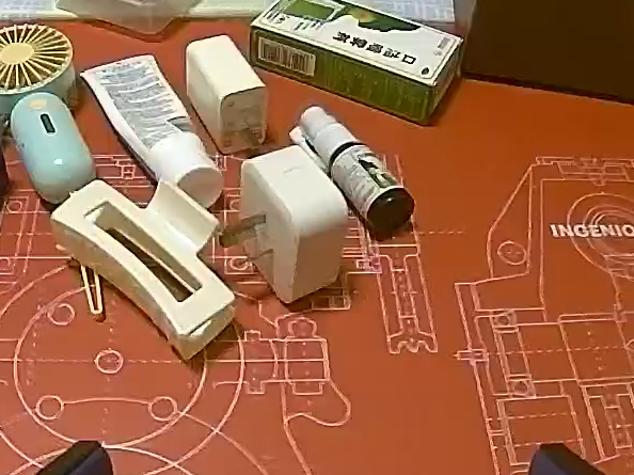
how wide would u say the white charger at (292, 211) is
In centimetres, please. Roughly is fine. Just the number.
6
